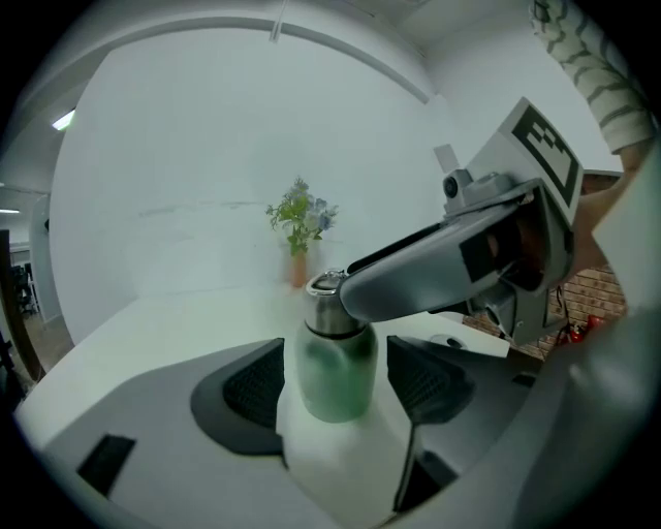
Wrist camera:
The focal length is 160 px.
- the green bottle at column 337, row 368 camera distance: 9.6 centimetres
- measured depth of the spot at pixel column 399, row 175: 78.4 centimetres
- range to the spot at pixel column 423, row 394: 6.8 centimetres
